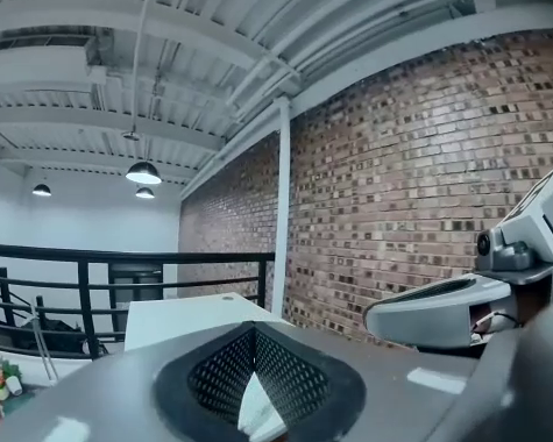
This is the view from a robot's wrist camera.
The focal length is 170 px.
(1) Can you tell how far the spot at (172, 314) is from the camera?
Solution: 0.62 m
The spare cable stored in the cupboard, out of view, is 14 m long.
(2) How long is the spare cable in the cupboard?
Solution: The spare cable is 14 m long.
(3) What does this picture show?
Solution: A wide-angle view from a gripper with dark mesh-patterned fingers, in a room with a brick wall, a black railing, hanging lamps and part of a robot arm on the right.
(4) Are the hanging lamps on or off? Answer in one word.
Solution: On
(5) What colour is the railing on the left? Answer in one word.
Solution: Black
